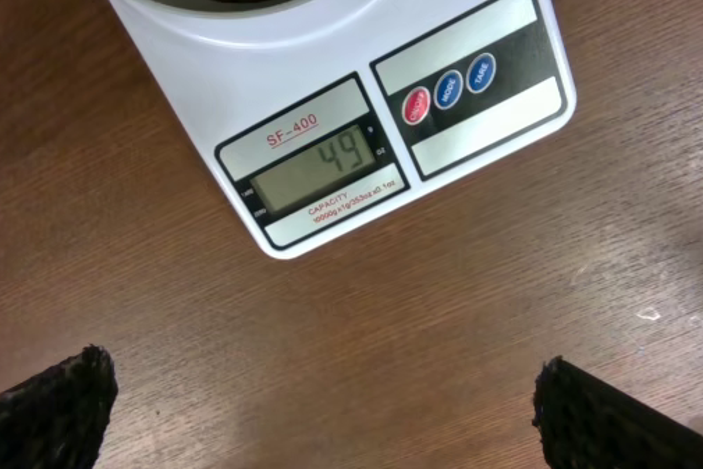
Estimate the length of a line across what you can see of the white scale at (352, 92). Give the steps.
Actual span: about 16.5 cm
Edge pixels: (177, 114), (571, 114)
Apparent span = 571 - 177 = 394 px
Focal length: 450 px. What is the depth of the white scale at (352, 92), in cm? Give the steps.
Depth = focal length * actual span / apparent span = 450 * 16.5 / 394 = 18.8 cm
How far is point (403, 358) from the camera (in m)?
0.242
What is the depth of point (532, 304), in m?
0.232
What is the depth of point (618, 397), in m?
0.076
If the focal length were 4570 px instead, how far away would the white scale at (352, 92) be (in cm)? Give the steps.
Depth = focal length * actual span / apparent span = 4570 * 16.5 / 394 = 191.4 cm
